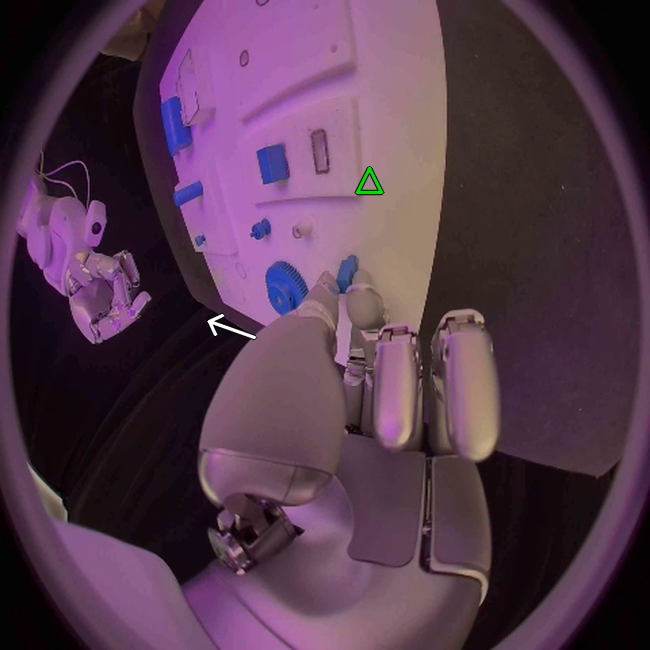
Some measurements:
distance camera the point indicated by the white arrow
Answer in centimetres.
Maybe 86.3 cm.
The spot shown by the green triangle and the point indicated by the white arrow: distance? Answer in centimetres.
About 100.3 cm apart.
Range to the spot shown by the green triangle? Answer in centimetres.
It's about 10.5 cm away.
